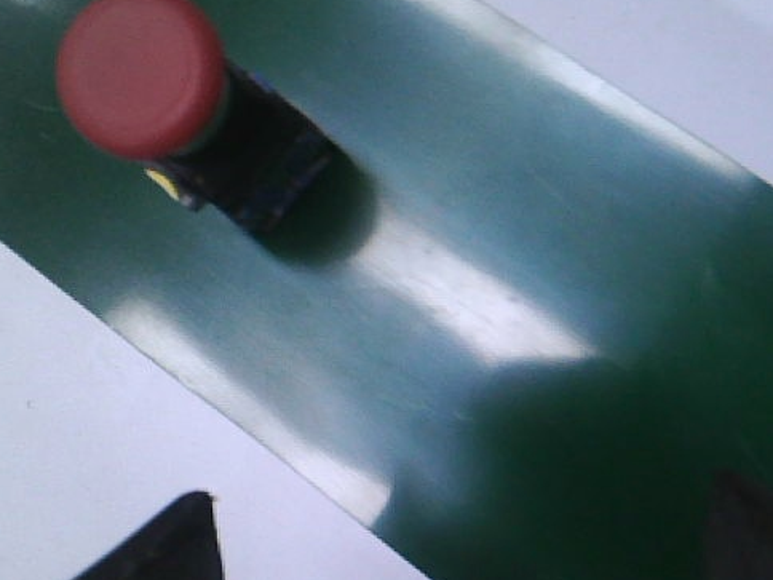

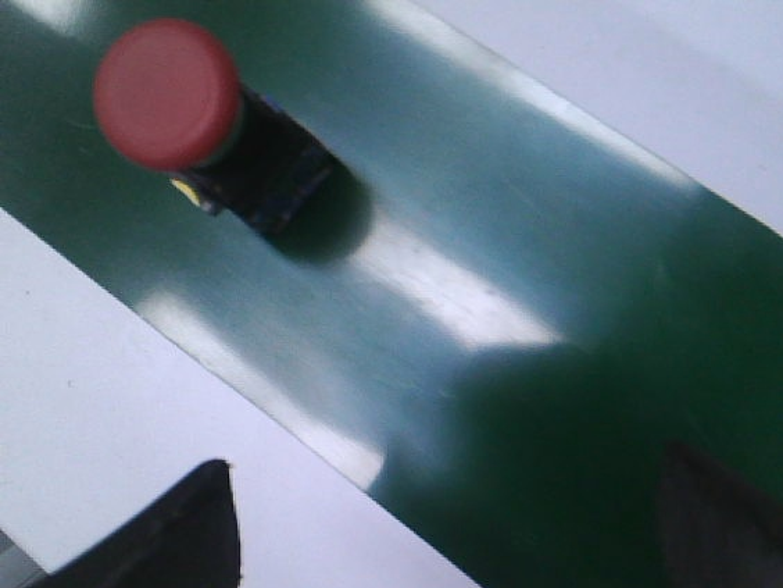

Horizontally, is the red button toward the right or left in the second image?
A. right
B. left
B

